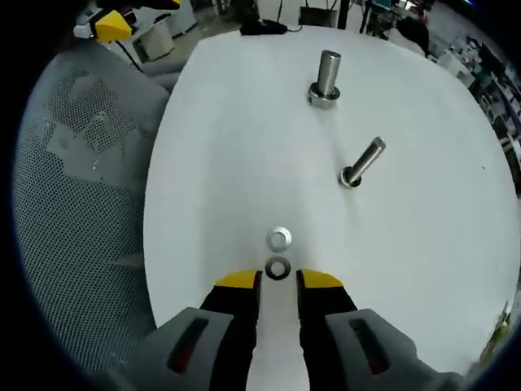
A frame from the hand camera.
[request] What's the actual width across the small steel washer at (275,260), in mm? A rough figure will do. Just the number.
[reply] 19
